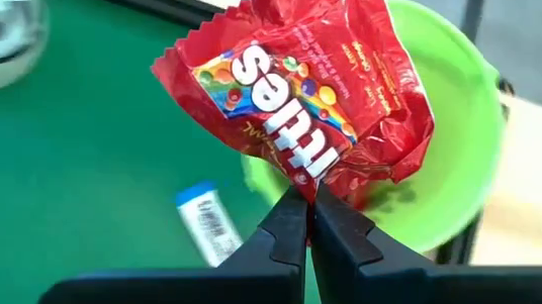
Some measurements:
Which object lies further away from the lens, the lime green bucket at (x=460, y=153) or the red candy packet at (x=305, y=92)?
lime green bucket

Which object lies further away from the lens, the surface at (x=506, y=14) or the surface at (x=179, y=247)?
surface at (x=506, y=14)

Which object lies further away from the lens, the surface at (x=300, y=14) or the surface at (x=470, y=89)?
surface at (x=470, y=89)

Which object lies further away from the lens, the surface at (x=235, y=79) or the surface at (x=108, y=185)?
surface at (x=108, y=185)

Let me know the depth of the surface at (x=66, y=69). (in centimeters)
27.4

